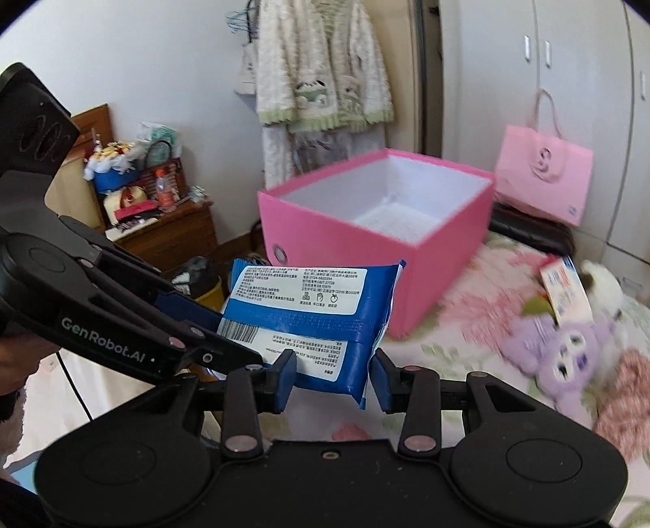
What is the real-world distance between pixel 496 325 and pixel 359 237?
18.5cm

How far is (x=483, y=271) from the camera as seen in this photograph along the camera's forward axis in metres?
0.377

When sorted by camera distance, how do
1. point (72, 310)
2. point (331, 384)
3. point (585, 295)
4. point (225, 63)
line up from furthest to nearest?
1. point (225, 63)
2. point (585, 295)
3. point (331, 384)
4. point (72, 310)

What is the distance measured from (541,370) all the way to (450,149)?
986mm

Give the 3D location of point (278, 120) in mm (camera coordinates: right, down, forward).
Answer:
(-166, -545, 864)

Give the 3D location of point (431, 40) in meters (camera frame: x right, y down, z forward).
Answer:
(0.416, -1.013, 0.876)

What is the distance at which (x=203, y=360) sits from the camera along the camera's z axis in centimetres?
11.0

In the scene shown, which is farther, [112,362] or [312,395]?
[312,395]

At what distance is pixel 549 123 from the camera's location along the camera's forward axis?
26.40 inches

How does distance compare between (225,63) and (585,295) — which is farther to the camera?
(225,63)

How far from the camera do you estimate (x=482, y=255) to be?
40.6cm

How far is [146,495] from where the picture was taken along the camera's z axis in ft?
0.120

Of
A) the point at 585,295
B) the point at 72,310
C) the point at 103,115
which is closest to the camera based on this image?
the point at 72,310

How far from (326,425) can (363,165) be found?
376 millimetres

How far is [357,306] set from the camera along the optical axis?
0.481 ft

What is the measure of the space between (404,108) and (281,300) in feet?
4.085

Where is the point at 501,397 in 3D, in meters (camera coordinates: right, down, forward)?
(0.051, 0.032, 0.075)

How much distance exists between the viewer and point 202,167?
1.343 metres

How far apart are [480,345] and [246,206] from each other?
157.4 centimetres

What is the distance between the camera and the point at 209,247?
3.916ft

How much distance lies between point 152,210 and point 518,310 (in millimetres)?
1202

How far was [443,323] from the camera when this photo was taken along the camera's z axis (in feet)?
1.003
